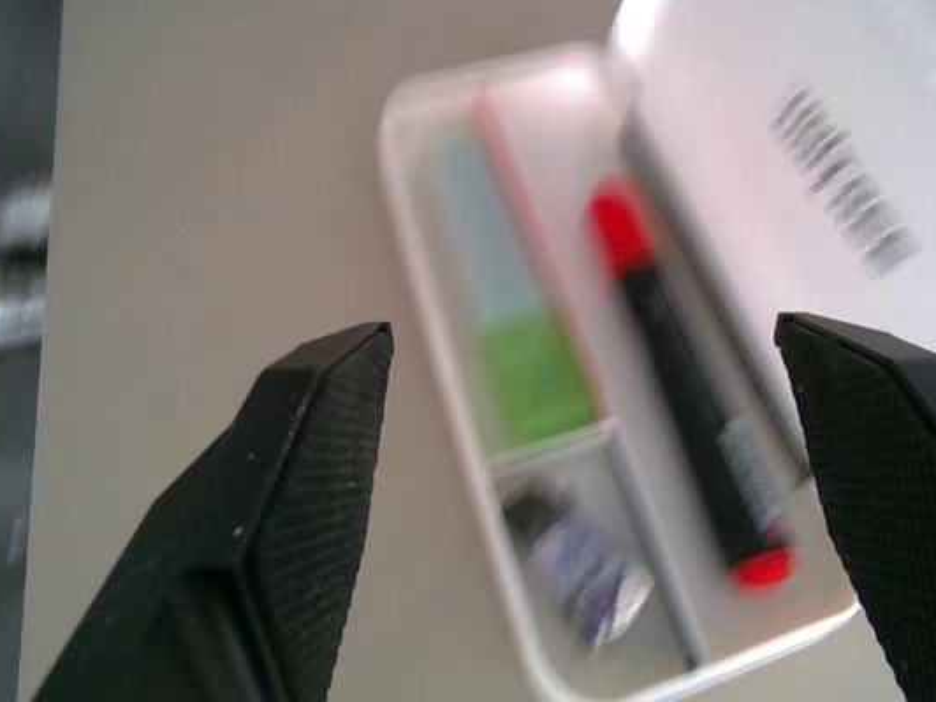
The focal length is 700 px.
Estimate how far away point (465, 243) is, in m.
0.237
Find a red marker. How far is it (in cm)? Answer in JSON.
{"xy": [743, 509], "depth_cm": 17.9}
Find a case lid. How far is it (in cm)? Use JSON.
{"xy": [868, 160], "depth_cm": 16.3}
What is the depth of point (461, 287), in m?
0.230
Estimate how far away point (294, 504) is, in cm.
6.6
